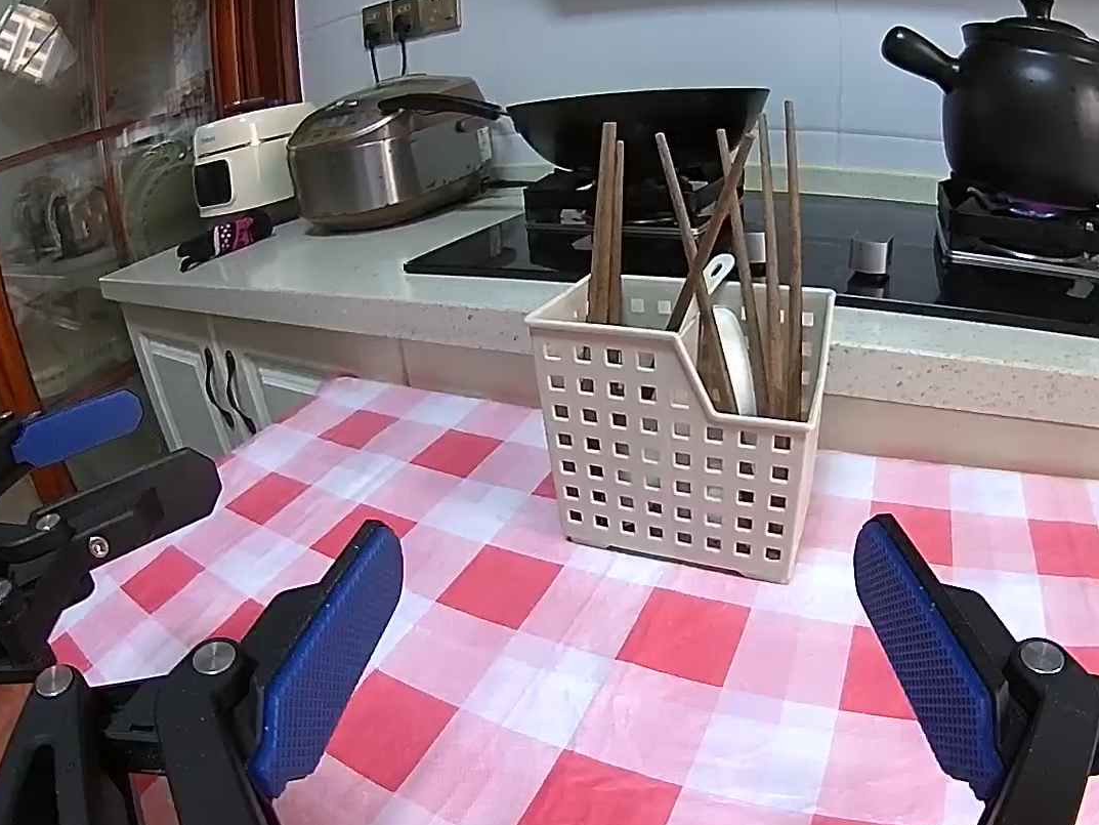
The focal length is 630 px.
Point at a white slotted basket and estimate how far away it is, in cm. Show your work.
Location: (656, 472)
Endpoints: (541, 405), (818, 438)
Size in pixels = sqrt((818 - 541)**2 + (438 - 405)**2) = 279 px
Real size ~ 14.5 cm
Distance from the camera = focal length * real size / size in pixels = 630 * 14.5 / 279 = 32.7 cm
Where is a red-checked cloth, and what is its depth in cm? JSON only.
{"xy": [599, 783], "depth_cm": 22.6}
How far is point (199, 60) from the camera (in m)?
1.099
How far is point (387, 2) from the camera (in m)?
1.065
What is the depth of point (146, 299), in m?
0.783
